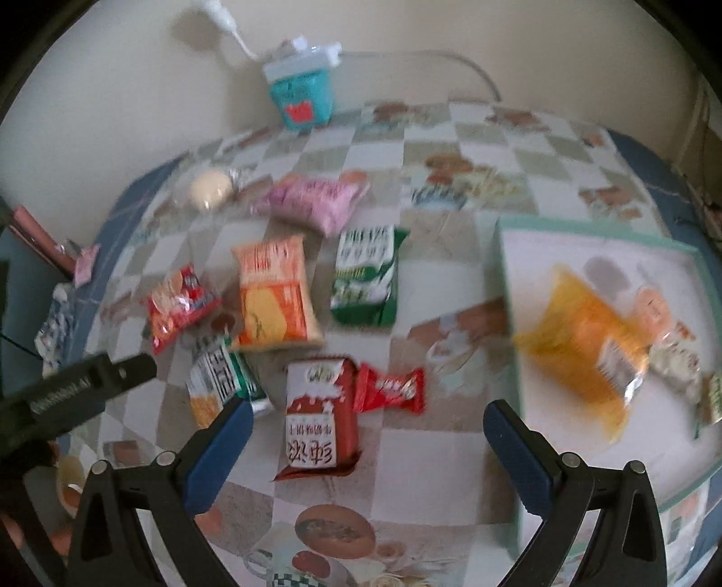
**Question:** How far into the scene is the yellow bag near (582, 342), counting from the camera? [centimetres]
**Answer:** around 11.4 centimetres

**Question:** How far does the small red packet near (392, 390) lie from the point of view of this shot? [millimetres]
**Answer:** around 159 millimetres

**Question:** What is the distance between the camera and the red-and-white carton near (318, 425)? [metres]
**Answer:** around 0.147 metres

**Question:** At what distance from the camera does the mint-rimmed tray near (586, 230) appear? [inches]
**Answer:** around 6.7 inches

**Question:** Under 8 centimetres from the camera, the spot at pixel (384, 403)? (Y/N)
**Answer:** N

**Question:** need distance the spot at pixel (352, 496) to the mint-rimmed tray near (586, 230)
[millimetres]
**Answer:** around 270 millimetres

